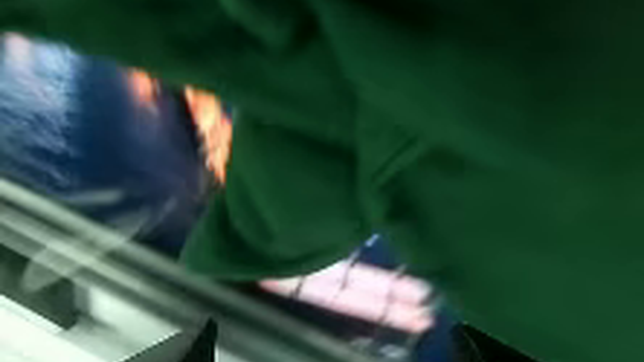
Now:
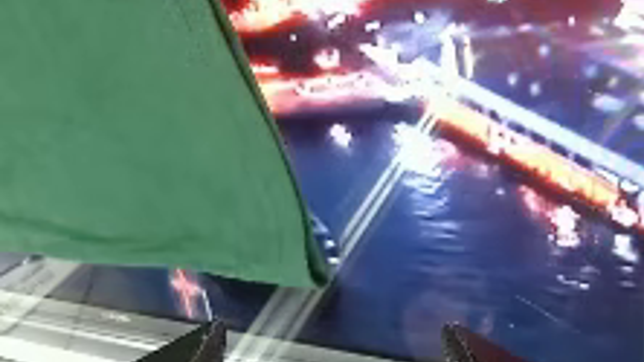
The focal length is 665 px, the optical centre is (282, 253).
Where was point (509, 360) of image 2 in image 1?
on the gripper
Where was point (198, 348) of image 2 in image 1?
on the gripper
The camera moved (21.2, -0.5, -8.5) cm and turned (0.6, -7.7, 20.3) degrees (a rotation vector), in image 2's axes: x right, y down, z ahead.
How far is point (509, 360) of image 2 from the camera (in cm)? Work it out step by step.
Match in image 1: it moves with the camera, so can't triangulate
Depth ≈ 15.0 cm
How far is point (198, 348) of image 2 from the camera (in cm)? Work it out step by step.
Match in image 1: it moves with the camera, so can't triangulate
Depth ≈ 15.4 cm
